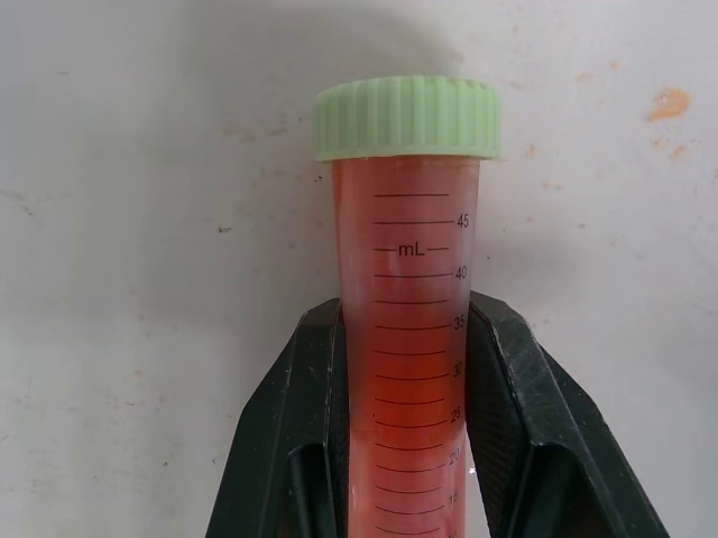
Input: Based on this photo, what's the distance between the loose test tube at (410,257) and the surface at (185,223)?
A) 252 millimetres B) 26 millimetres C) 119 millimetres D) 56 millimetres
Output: D
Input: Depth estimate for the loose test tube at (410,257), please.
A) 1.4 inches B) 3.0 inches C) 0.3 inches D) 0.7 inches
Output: B
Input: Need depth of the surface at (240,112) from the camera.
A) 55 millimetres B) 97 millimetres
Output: B
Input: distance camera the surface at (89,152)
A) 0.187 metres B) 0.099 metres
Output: B
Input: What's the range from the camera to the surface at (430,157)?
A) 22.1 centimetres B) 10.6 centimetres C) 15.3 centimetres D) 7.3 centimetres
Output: D
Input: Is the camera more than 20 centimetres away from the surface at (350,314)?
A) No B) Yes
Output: A
